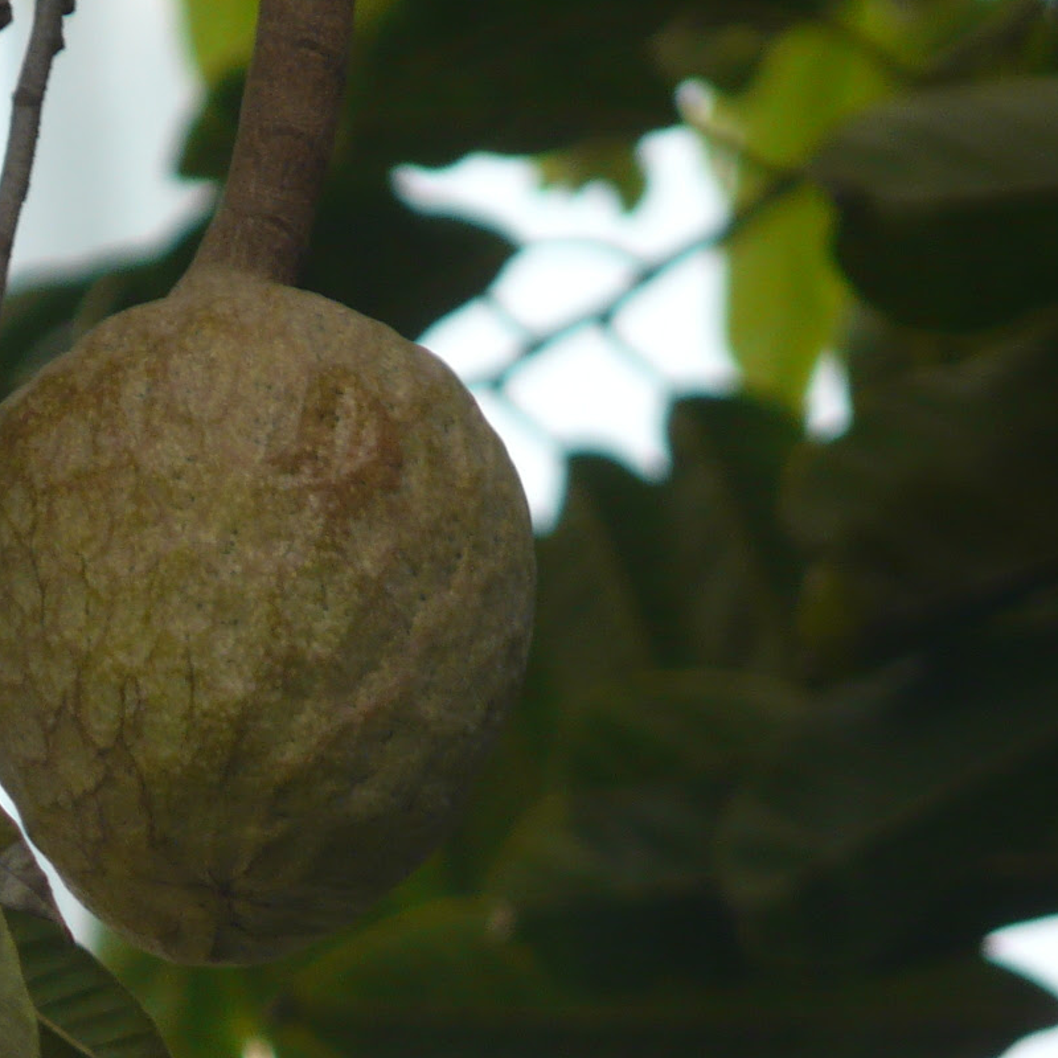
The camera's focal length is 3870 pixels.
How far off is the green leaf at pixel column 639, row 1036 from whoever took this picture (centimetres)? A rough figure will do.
Estimated at 88 cm.
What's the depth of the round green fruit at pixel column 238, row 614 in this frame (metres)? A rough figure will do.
0.57 m or so.
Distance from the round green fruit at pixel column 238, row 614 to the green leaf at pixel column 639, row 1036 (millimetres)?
About 328 mm.
